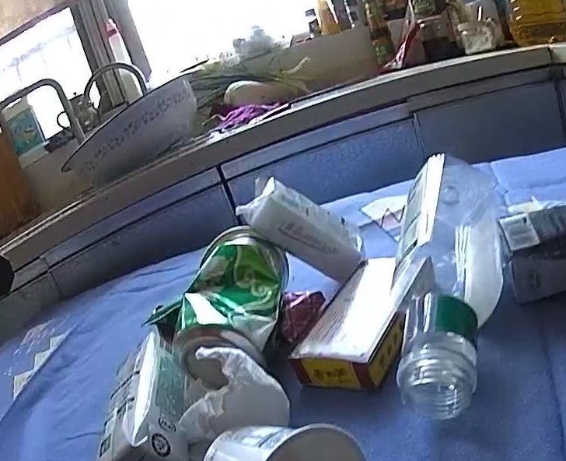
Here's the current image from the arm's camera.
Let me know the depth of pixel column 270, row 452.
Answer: Somewhere near 17.8 cm.
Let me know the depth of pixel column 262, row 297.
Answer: Somewhere near 33.7 cm.
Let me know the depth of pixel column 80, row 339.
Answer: Somewhere near 55.6 cm.
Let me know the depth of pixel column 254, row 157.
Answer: Somewhere near 88.5 cm.
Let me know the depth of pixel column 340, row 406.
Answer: Somewhere near 27.5 cm.
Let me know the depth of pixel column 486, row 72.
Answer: Somewhere near 90.7 cm.
